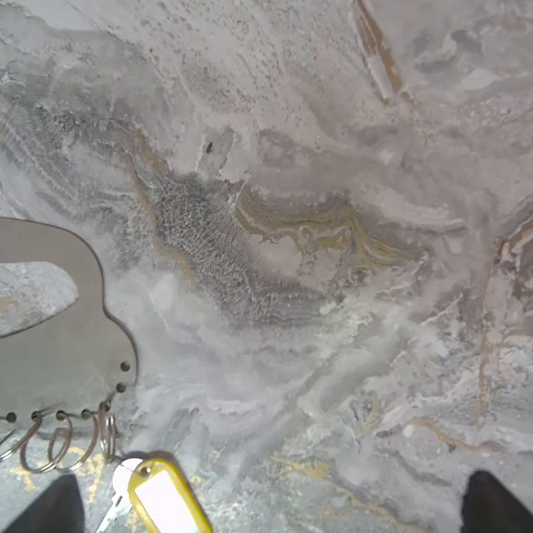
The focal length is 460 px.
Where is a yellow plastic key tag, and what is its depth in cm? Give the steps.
Position in the image: (165, 506)
Edge pixels: (147, 529), (194, 500)
Apparent size = √((194 - 147)² + (529 - 500)²) = 55 px
Real size ≈ 2.3 cm
Distance = focal length · real size / apparent size = 460 · 2.3 / 55 = 19.2 cm
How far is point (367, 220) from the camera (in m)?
0.205
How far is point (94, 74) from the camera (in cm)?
19.8
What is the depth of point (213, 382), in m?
0.199
